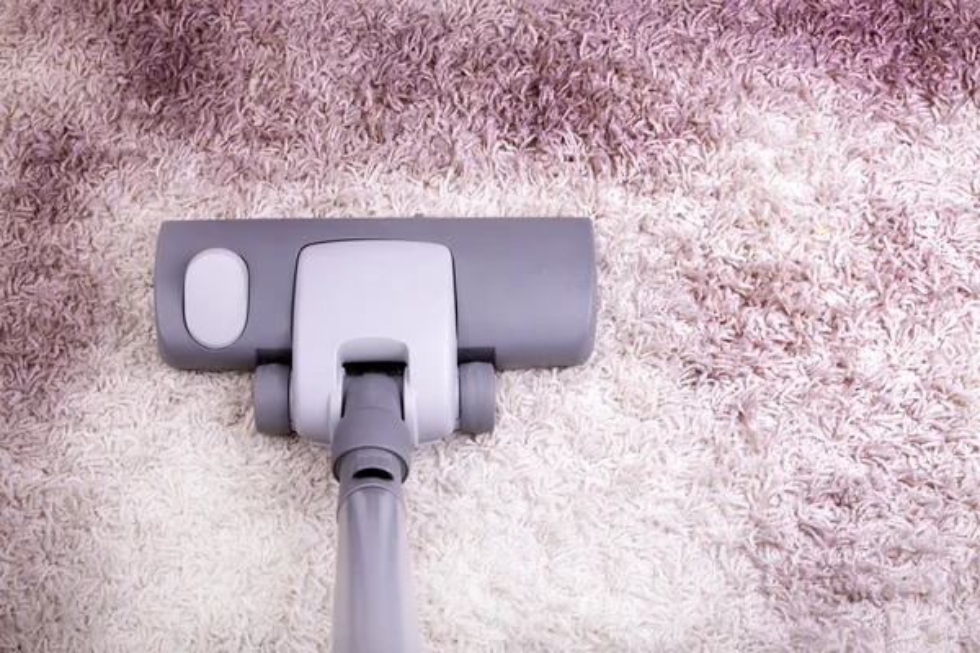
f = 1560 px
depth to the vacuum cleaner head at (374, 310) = 0.94 m
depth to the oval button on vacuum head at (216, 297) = 0.95 m
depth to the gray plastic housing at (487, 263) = 0.97 m
